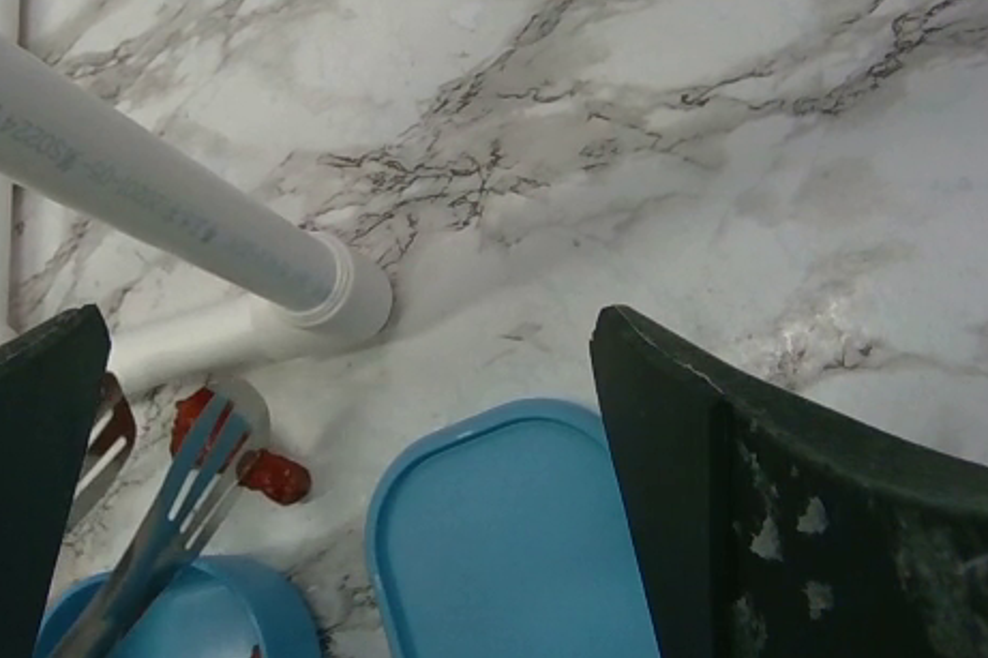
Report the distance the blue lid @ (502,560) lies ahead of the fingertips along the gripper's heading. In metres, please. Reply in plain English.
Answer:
0.009 m more.
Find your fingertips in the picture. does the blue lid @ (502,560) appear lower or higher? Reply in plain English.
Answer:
The blue lid @ (502,560) is lower in the picture.
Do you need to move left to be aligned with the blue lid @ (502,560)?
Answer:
Nope
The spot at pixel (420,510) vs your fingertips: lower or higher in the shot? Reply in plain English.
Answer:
In the shot, the spot at pixel (420,510) appears lower than the fingertips.
